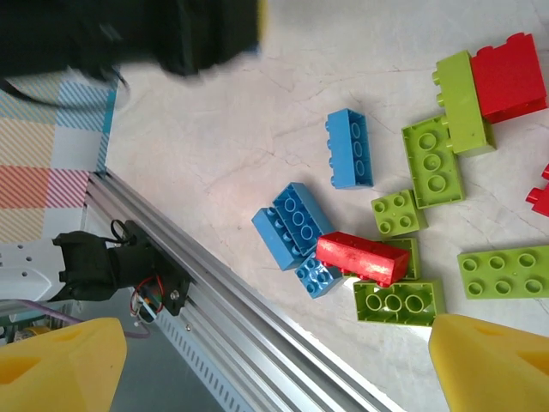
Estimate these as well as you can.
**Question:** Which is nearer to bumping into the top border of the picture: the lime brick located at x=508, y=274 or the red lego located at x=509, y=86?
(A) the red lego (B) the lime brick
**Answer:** A

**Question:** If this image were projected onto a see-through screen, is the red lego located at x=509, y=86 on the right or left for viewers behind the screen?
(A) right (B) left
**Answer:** B

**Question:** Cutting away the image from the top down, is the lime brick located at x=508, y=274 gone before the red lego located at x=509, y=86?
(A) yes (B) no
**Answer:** B

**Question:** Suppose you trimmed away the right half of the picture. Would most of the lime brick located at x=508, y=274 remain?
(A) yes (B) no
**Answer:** B

